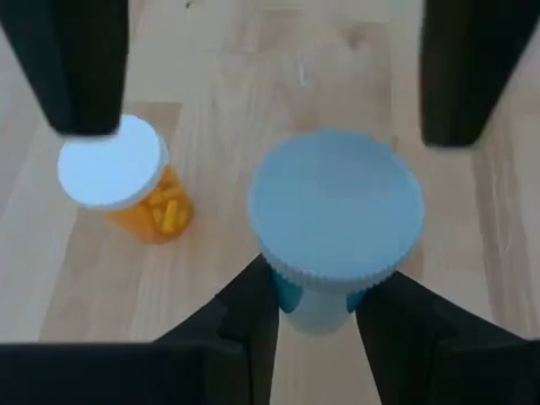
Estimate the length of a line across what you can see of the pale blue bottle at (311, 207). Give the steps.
True size ~ 2.6 cm
Opposite edges: (263, 160), (384, 278)
Apparent size = sqrt((384 - 263)**2 + (278 - 160)**2) = 169 px
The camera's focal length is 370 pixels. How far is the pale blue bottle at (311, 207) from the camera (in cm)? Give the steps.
Distance = focal length * true size / apparent size = 370 * 2.6 / 169 = 5.7 cm
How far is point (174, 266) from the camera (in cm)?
20.1
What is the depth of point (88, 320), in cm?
19.1
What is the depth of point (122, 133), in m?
0.158
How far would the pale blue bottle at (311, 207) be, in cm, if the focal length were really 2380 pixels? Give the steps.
Distance = focal length * true size / apparent size = 2380 * 2.6 / 169 = 36.6 cm
